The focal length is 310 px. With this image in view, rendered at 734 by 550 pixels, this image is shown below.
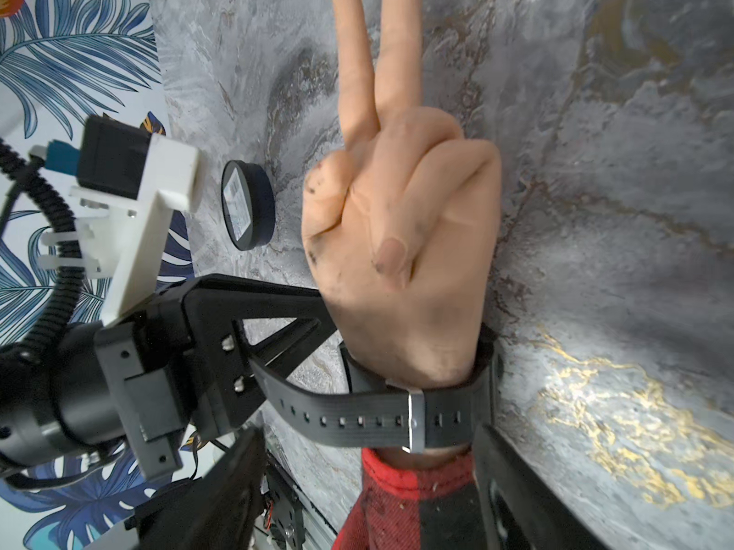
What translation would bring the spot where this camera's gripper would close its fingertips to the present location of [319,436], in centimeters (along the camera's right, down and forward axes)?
(-2.0, 0.7, 2.0)

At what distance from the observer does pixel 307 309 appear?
17.6cm

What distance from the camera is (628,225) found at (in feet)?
0.334

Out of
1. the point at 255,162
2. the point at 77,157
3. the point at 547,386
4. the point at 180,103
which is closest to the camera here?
the point at 547,386

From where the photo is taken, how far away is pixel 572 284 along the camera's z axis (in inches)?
4.60

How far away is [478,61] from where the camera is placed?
129mm

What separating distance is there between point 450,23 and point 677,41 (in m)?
0.083

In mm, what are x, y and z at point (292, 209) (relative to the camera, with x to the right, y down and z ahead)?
(-64, -52, 264)

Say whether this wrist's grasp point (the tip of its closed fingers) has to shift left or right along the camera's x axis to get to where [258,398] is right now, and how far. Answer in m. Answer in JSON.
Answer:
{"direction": "left", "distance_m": 0.061}

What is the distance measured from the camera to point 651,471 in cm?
10.9

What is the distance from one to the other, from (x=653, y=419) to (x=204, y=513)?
139mm

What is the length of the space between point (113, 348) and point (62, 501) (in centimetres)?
63.6

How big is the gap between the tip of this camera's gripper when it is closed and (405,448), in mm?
21

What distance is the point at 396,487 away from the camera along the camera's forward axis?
13.6 centimetres

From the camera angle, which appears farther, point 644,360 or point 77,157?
point 77,157

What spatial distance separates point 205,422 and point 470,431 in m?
0.127

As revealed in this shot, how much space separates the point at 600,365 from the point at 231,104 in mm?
365

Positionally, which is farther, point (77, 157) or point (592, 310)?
point (77, 157)

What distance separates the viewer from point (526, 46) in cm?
11.5

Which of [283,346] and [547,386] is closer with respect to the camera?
[547,386]

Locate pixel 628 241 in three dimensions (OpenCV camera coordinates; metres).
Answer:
(0.089, -0.011, 0.103)

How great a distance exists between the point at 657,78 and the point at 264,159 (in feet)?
0.891

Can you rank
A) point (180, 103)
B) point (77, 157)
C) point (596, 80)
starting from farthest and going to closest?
1. point (180, 103)
2. point (77, 157)
3. point (596, 80)

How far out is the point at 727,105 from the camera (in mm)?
82

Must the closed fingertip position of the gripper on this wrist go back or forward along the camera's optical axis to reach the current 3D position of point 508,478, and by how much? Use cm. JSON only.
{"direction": "back", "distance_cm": 2.3}

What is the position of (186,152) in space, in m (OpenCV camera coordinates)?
(-0.094, -0.060, 0.161)

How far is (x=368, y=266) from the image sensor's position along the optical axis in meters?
0.121
